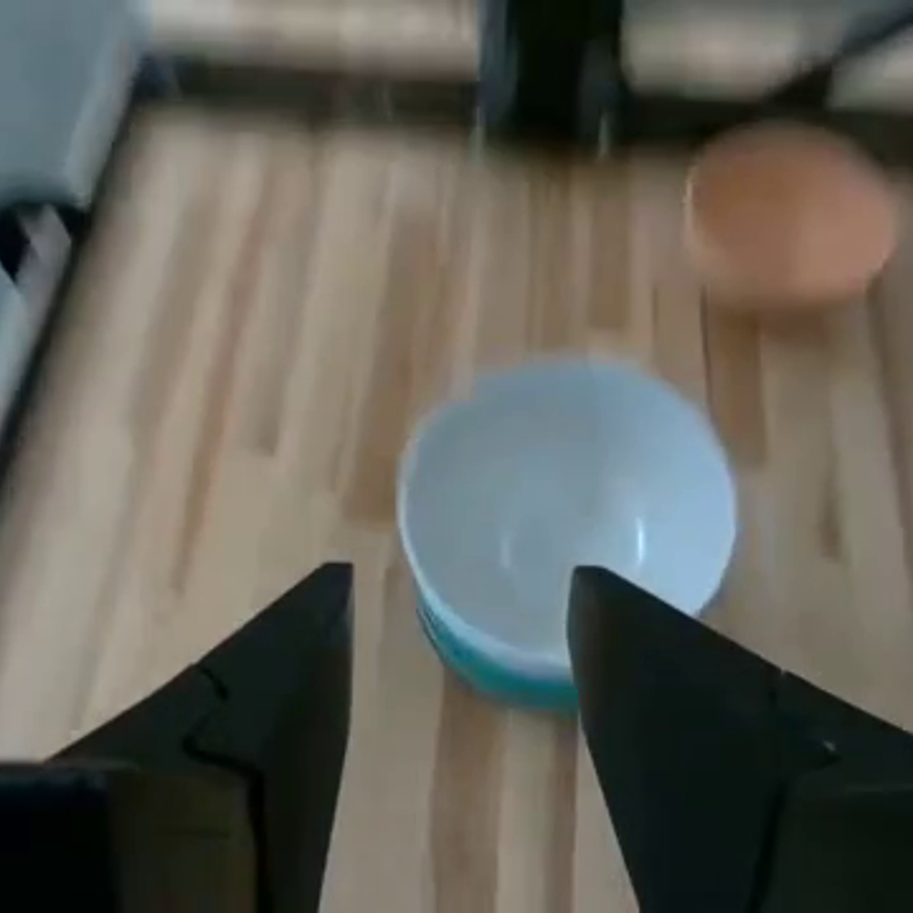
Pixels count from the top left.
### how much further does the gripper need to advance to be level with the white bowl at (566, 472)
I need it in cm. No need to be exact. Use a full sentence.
The remaining forward travel before the fingers are even with the white bowl at (566, 472) is 31 cm.

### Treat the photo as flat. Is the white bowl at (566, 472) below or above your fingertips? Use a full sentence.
In the photo, the white bowl at (566, 472) is above the fingertips.

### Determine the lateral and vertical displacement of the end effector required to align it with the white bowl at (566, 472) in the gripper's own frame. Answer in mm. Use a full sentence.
To center the white bowl at (566, 472) on the tool axis, the gripper moves 76 mm to the right and 98 mm down.

